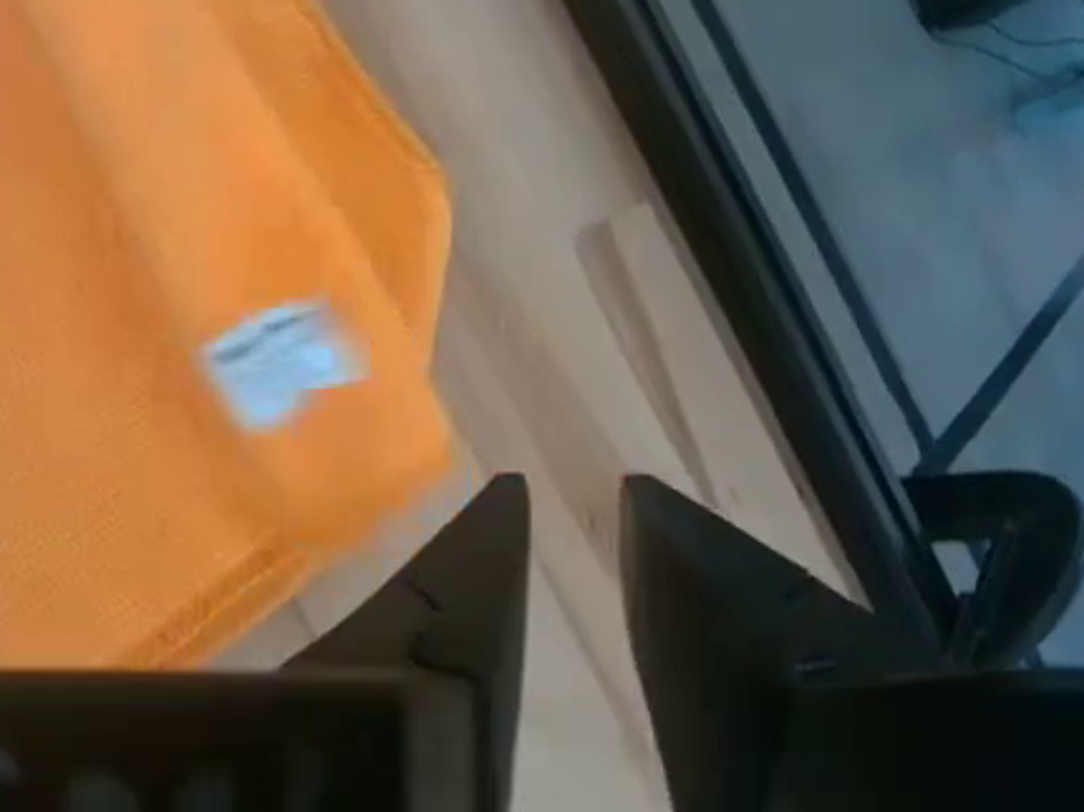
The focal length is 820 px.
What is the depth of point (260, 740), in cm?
3.6
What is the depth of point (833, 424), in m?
0.283
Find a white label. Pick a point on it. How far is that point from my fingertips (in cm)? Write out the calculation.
Where the fingertips would meet: at (576, 500), depth: about 10.9 cm
White label: at (283, 364), depth: about 17.0 cm
Forward = object depth - fingertip depth = 17.0 - 10.9 = 6.1 cm
Right of the fingertips: about -5.5 cm
Down from the fingertips: about -1.8 cm
Total distance = sqrt(forward^2 + right^2 + down^2) = sqrt(6.1^2 + (-5.5)^2 + (-1.8)^2) = 8.4 cm
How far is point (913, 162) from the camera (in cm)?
205.7
